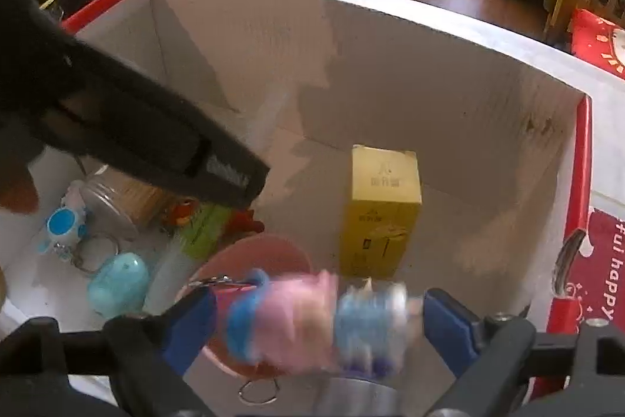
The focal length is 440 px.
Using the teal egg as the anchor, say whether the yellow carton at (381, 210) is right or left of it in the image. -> Right.
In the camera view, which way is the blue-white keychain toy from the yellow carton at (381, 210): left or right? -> Left.
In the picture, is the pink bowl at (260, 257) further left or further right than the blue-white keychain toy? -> Right.
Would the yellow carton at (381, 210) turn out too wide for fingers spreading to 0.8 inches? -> Yep.
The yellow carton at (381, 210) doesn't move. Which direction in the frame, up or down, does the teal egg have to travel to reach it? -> Up.
